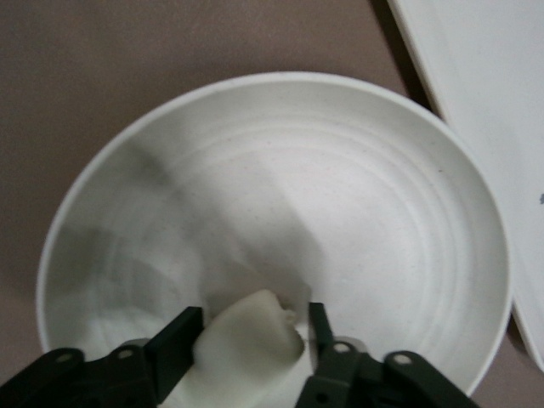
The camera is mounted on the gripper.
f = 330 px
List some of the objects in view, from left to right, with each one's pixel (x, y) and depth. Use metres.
1. white round plate: [348, 195], 0.148 m
2. white rectangular tray: [481, 62], 0.137 m

